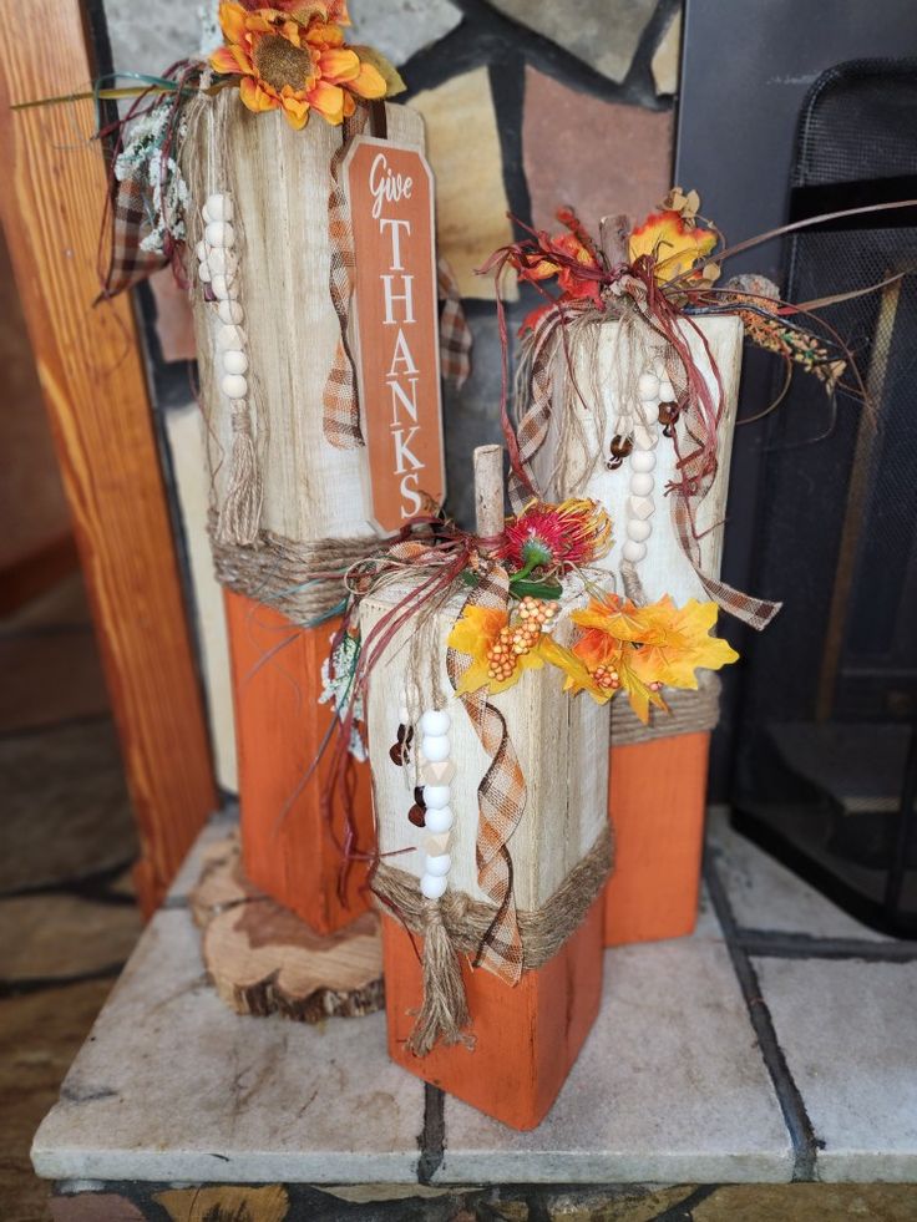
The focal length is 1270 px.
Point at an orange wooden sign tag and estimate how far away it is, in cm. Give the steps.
Position in the image: (396, 330)
Opposite edges: (381, 140), (404, 521)
Size in the image = √((404 - 381)² + (521 - 140)²) = 382 px
Real size ≈ 20.6 cm
Distance from the camera = focal length · real size / size in the image = 1270 · 20.6 / 382 = 68.5 cm
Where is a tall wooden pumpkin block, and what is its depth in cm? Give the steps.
Position in the image: (289, 470)
Opposite edges: (264, 115), (320, 931)
Size in the image = √((320 - 264)² + (931 - 115)²) = 818 px
Real size ≈ 43.7 cm
Distance from the camera = focal length · real size / size in the image = 1270 · 43.7 / 818 = 67.8 cm
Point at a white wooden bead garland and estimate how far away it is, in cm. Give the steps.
Position in the image: (232, 369)
Opposite edges: (214, 192), (247, 543)
Size in the image = √((247 - 214)² + (543 - 192)²) = 353 px
Real size ≈ 18.4 cm
Distance from the camera = focal length · real size / size in the image = 1270 · 18.4 / 353 = 66.2 cm
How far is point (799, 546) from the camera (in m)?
0.79
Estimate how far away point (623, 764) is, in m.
0.73
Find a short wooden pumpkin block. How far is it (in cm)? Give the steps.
Position in the image: (537, 851)
Opposite edges: (459, 597), (522, 1127)
Size in the image = √((522 - 459)² + (1127 - 597)²) = 534 px
Real size ≈ 26.6 cm
Distance from the camera = focal length · real size / size in the image = 1270 · 26.6 / 534 = 63.3 cm
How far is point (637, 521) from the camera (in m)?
0.66
